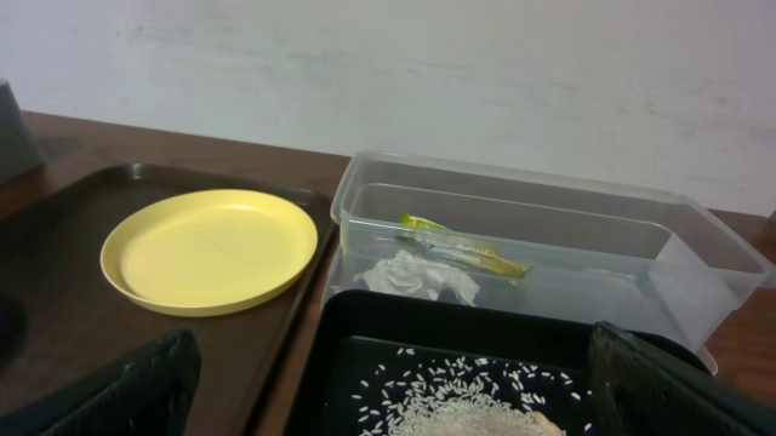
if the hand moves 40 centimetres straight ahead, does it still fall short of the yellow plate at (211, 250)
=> No
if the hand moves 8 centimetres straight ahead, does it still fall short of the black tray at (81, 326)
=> Yes
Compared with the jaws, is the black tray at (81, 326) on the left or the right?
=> Left
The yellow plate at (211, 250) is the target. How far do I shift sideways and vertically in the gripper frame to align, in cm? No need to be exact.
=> Left: 17 centimetres, then down: 12 centimetres
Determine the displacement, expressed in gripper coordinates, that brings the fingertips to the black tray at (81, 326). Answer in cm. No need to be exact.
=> Left: 23 centimetres, then down: 12 centimetres, then forward: 16 centimetres
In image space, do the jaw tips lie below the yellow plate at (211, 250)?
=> Yes
